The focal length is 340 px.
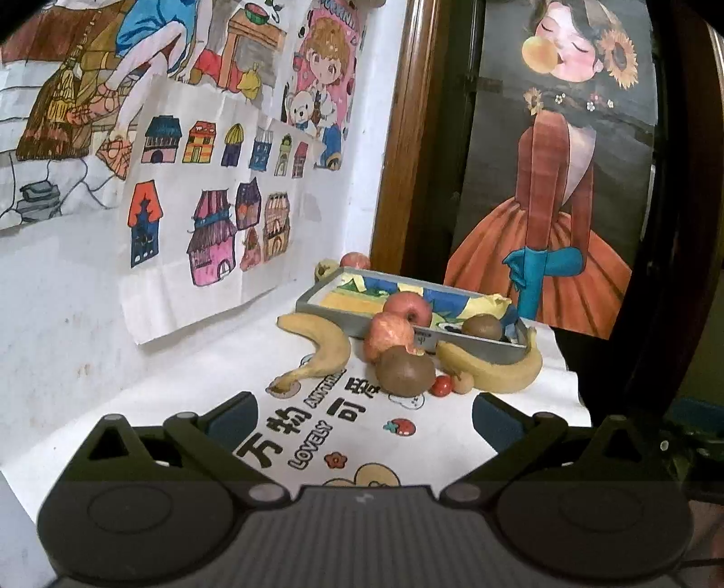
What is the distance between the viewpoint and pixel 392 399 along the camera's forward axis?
0.353 meters

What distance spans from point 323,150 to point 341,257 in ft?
0.993

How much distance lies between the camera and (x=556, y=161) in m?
0.772

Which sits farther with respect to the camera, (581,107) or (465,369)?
(581,107)

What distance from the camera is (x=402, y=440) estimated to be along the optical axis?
0.293 meters

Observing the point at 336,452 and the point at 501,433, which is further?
the point at 336,452

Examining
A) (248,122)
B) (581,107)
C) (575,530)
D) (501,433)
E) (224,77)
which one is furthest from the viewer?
(581,107)

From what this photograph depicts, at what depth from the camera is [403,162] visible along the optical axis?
2.298ft

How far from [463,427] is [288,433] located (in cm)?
17.5

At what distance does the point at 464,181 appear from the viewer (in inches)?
34.24

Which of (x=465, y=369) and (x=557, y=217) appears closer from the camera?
(x=465, y=369)

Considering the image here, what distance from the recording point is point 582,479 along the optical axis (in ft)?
0.172

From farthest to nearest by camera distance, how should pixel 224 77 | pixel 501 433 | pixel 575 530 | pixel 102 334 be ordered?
pixel 224 77 > pixel 102 334 > pixel 501 433 > pixel 575 530

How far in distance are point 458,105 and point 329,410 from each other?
893 millimetres

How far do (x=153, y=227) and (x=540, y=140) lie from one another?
3.129ft

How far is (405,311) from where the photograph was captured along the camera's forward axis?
45.6cm

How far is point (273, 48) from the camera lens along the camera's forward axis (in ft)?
1.090

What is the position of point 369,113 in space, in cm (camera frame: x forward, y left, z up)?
(68.3, -1.1, 46.7)

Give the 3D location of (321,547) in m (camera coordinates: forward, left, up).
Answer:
(0.044, 0.007, -0.038)

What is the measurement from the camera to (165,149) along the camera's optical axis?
0.834ft

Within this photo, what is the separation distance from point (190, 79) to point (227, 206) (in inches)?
6.45

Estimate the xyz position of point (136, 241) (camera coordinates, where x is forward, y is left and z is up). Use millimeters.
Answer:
(258, 215, 68)

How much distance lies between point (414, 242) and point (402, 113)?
1.147ft
